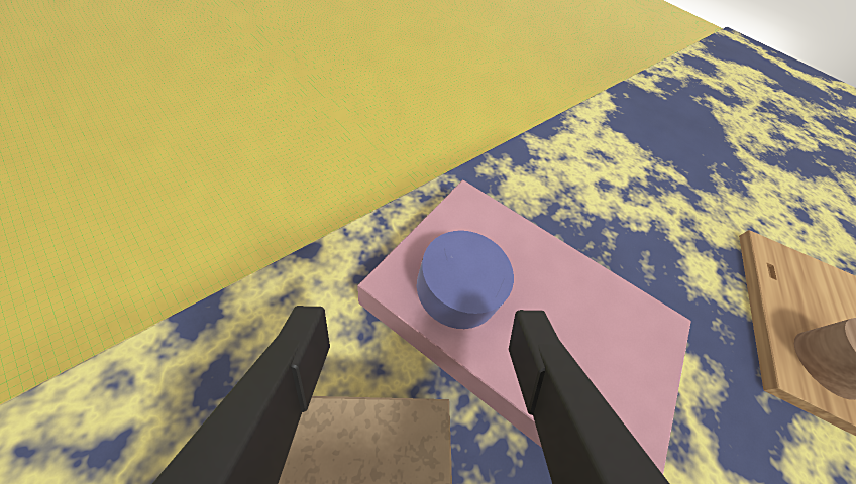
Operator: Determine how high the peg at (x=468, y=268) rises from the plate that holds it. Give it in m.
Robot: About 0.020 meters
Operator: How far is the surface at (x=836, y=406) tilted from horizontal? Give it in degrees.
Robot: About 0 deg
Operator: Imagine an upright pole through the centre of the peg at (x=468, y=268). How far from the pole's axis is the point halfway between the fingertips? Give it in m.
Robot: About 0.044 meters
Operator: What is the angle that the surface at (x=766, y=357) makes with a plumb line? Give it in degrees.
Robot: About 1 deg
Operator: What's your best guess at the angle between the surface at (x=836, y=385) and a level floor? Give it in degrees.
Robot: About 90 deg
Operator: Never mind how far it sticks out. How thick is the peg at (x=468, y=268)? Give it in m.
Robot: About 0.044 meters
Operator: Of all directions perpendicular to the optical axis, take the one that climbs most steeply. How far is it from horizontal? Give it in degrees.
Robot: About 35 deg
